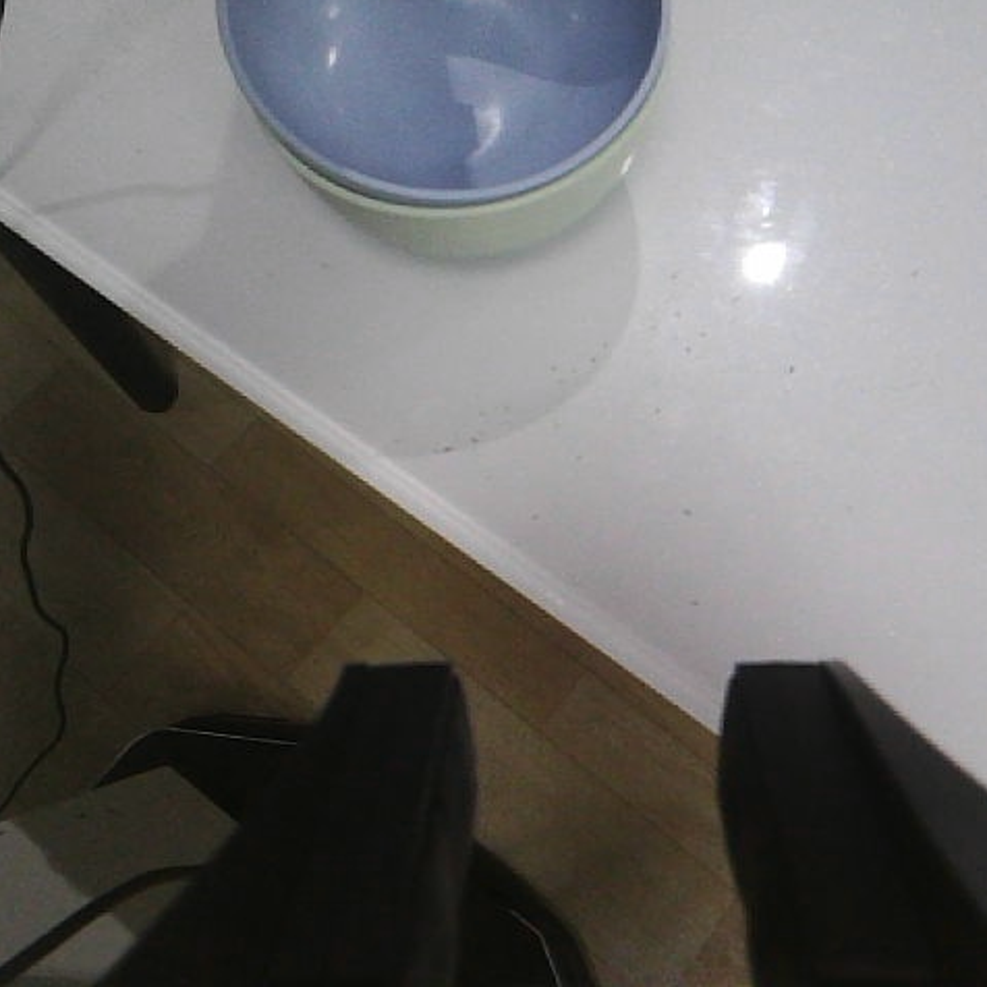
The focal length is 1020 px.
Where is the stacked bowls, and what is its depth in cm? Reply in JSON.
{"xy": [444, 88], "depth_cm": 36.5}
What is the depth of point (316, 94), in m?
0.34
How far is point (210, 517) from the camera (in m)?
1.18
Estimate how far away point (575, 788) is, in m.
1.03
